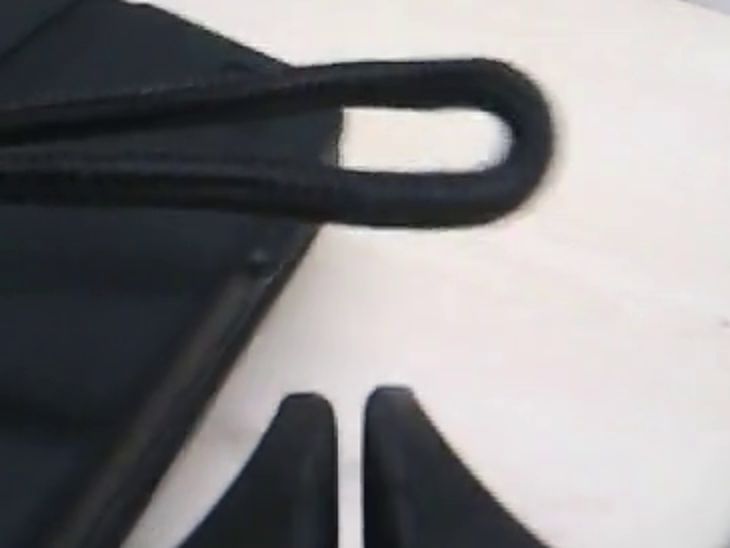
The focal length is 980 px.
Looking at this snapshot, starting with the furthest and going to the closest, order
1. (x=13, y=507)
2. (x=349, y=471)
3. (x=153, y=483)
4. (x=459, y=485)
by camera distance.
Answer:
(x=349, y=471)
(x=153, y=483)
(x=13, y=507)
(x=459, y=485)

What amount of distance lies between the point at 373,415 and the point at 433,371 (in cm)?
15.7

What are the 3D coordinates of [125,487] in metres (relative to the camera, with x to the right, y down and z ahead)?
(-0.043, 0.038, 0.178)

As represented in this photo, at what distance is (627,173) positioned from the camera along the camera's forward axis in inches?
13.14

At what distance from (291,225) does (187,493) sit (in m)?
0.067

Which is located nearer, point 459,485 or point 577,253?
point 459,485

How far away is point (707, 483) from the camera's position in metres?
0.263

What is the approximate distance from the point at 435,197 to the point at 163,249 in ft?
0.295

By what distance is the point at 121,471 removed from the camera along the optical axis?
0.174m

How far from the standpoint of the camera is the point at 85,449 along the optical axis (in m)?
0.165

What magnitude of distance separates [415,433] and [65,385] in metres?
0.088

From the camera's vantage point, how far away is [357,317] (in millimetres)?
269

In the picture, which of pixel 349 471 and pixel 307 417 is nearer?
pixel 307 417

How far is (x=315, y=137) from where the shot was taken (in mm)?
227

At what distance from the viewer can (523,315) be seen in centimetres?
28.4

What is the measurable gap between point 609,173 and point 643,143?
0.078ft

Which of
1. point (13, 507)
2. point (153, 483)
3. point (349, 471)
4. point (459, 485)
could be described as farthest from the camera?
point (349, 471)

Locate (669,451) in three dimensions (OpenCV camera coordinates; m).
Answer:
(0.079, 0.046, 0.266)

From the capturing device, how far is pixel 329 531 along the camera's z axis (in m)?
0.092

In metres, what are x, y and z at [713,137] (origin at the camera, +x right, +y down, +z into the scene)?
(0.123, -0.049, 0.357)

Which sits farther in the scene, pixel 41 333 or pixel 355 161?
pixel 355 161

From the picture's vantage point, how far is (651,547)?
247 mm
